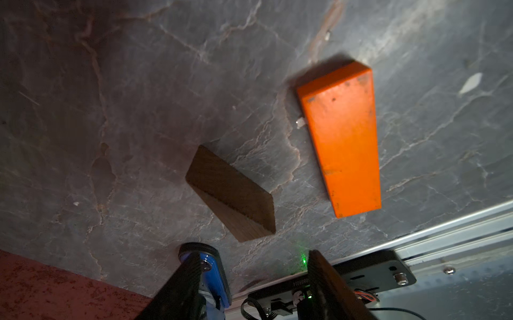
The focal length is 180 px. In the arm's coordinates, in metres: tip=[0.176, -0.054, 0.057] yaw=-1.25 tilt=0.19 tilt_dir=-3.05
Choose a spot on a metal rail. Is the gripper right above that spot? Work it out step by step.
Metal rail: pixel (457, 230)
Going straight down, the gripper lands at: (256, 227)
Error right in the picture ≈ 0.172 m
Error up in the picture ≈ -0.043 m
Picture right, in the arm's axes = (cos(yaw), sin(yaw)) = (cos(-1.25), sin(-1.25)) = (0.315, -0.949)
Picture up, in the arm's axes = (-sin(yaw), cos(yaw)) = (0.949, 0.315)
Move = error right · picture right + error up · picture up = 0.172 · (0.315, -0.949) + (-0.043) · (0.949, 0.315) = (0.013, -0.177) m
New position = tip + move = (0.176, -0.054) + (0.013, -0.177) = (0.189, -0.231) m
Length of the move = √(0.013² + (-0.177)²) = 0.177 m
Lined up (within 0.02 m)? 0.177 ≥ 0.02, so no
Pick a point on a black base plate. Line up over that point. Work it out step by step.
Black base plate: pixel (380, 276)
Going straight down, the gripper lands at: (256, 227)
Error right in the picture ≈ 0.135 m
Error up in the picture ≈ -0.118 m
Picture right, in the arm's axes = (cos(yaw), sin(yaw)) = (cos(-1.25), sin(-1.25)) = (0.315, -0.949)
Picture up, in the arm's axes = (-sin(yaw), cos(yaw)) = (0.949, 0.315)
Move = error right · picture right + error up · picture up = 0.135 · (0.315, -0.949) + (-0.118) · (0.949, 0.315) = (-0.069, -0.165) m
New position = tip + move = (0.176, -0.054) + (-0.069, -0.165) = (0.107, -0.219) m
Length of the move = √((-0.069)² + (-0.165)²) = 0.179 m
Lined up already (within 0.02 m)? 0.179 ≥ 0.02, so no
